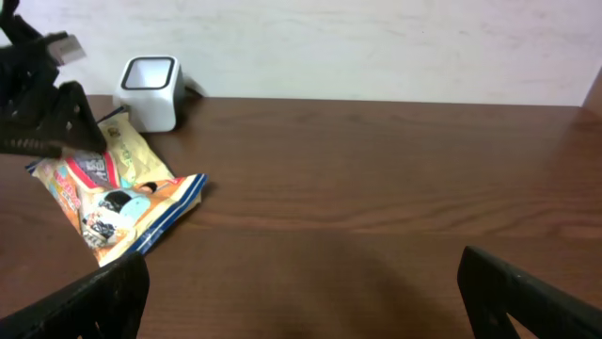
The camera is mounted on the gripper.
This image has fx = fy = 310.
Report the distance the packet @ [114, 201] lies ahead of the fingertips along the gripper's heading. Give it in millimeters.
169 mm

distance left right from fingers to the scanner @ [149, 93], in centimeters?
21.8 cm left

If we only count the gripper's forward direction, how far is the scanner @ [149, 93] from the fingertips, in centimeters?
36.9 cm

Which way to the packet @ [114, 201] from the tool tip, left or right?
left

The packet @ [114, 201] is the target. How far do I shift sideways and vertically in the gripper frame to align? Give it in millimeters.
171 mm left / 73 mm down

